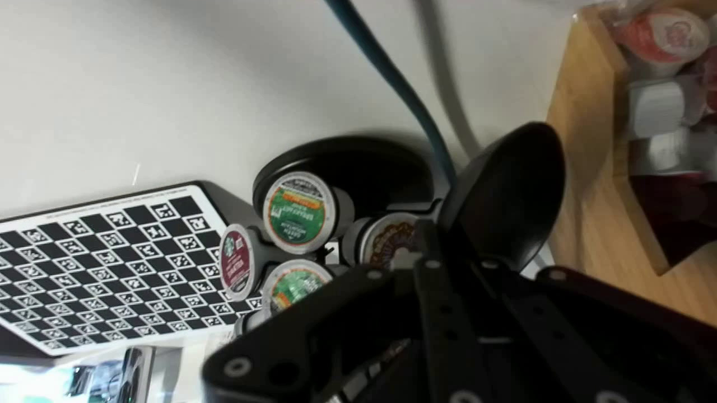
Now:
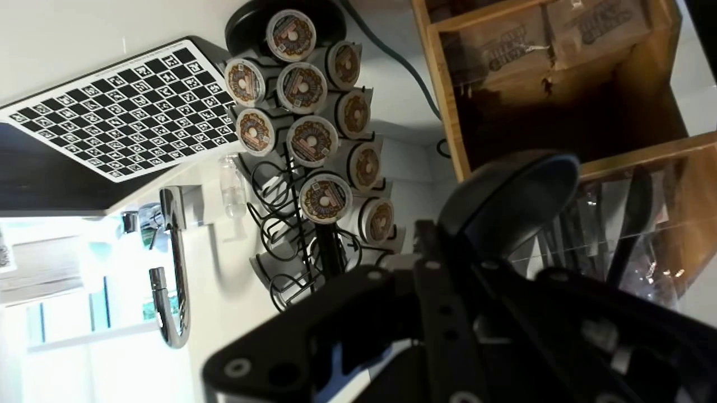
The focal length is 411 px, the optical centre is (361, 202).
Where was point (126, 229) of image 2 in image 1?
[73, 390]
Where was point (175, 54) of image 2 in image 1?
[172, 202]
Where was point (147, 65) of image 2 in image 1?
[126, 212]
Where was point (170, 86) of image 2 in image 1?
[156, 244]
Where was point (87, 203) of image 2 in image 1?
[34, 349]
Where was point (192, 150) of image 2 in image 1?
[171, 328]
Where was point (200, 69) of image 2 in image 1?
[206, 227]
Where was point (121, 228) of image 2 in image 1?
[67, 387]
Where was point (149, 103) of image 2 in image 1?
[119, 262]
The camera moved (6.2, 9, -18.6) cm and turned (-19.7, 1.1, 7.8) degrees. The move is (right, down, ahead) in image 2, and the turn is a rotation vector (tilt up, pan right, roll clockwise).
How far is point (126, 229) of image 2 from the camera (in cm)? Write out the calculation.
Same point in image 1: (73, 390)
Lens distortion: small
With the camera's turn undone = (73, 390) rotated by (19.7, -1.1, -7.8) degrees = (108, 272)
Parallax in y = 272 - 229 = 43 px
Pixels from centre = 272 - 202 = 70 px
Depth = (focal length * move down - pixels from centre * move ahead) / parallax = (411 * 9 - 70 * (-18.6)) / 43 = (3699 - (-1302)) / 43 = 5001 / 43 = 116.3 cm
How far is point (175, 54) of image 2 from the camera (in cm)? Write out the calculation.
Same point in image 1: (172, 202)
Lens distortion: small
With the camera's turn undone = (172, 202) rotated by (19.7, -1.1, -7.8) degrees = (144, 83)
Parallax in x = 144 - 175 = -31 px
Pixels from centre = 144 - 361 = -217 px
Depth = (focal length * move right - pixels from centre * move ahead) / parallax = (411 * 6.2 - (-217) * (-18.6)) / (-31) = (2548.2 - 4036.2) / (-31) = -1488 / (-31) = 48.0 cm
